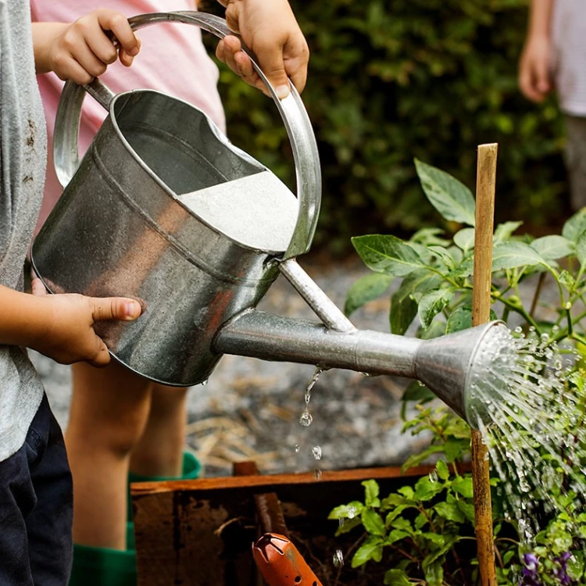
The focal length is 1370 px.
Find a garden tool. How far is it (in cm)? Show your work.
Location: (211, 246)
Opposite edges: (55, 137), (473, 422)
Size in pixels = sqrt((473 - 55)^2 + (422 - 137)^2) = 506 px
Real size ≈ 48.4 cm
Distance from the camera = focal length * real size / size in pixels = 1370 * 48.4 / 506 = 131.0 cm
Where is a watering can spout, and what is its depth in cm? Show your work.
Location: (368, 352)
Opposite edges: (220, 331), (485, 369)
Size in pixels = sqrt((485 - 220)^2 + (369 - 331)^2) = 268 px
Real size ≈ 23.7 cm
Distance from the camera = focal length * real size / size in pixels = 1370 * 23.7 / 268 = 121.2 cm
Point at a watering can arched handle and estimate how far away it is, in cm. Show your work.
Location: (285, 109)
Opposite edges: (65, 83), (318, 163)
Size in pixels = sqrt((318 - 65)^2 + (163 - 83)^2) = 265 px
Real size ≈ 24.5 cm
Distance from the camera = focal length * real size / size in pixels = 1370 * 24.5 / 265 = 126.7 cm
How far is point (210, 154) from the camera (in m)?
1.453
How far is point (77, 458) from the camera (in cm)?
166.7
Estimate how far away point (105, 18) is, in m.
1.351
